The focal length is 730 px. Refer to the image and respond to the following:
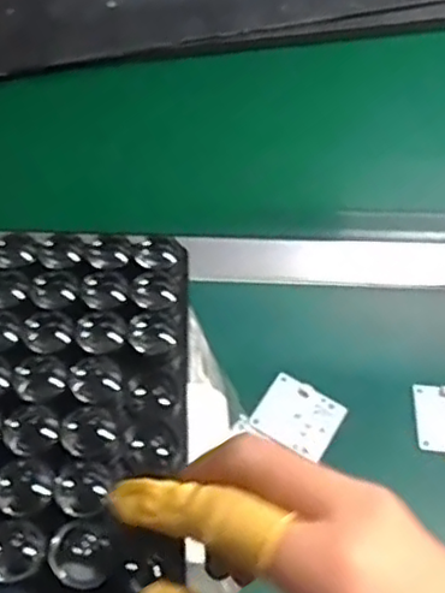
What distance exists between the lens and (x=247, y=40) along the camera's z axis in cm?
69.5

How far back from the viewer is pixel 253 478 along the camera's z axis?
0.250m

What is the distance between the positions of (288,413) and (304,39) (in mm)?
404

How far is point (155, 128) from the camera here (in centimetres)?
74.7

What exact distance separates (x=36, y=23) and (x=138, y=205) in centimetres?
21.3

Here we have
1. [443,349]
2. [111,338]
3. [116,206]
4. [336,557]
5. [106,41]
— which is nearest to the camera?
[336,557]

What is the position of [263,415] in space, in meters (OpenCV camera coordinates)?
(0.025, 0.074, 0.471)

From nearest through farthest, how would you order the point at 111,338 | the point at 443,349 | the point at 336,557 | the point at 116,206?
the point at 336,557 → the point at 111,338 → the point at 443,349 → the point at 116,206

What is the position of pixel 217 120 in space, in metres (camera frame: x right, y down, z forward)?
(-0.006, -0.176, 0.722)

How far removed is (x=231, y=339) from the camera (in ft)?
1.729

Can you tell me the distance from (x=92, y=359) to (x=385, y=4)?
57.5 centimetres

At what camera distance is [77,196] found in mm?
784

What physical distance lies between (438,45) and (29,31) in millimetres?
400

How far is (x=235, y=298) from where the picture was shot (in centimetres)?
54.0

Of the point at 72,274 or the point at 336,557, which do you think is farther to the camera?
the point at 72,274

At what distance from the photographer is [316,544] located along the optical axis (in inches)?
8.82

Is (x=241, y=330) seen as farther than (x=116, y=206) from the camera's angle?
No

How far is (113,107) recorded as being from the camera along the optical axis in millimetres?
753

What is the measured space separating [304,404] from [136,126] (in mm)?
395

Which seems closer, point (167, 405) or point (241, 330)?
point (167, 405)

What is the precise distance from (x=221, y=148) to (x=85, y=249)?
0.399 metres

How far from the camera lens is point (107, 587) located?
0.890 ft

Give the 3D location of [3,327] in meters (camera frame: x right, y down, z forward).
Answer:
(-0.099, 0.014, 0.325)
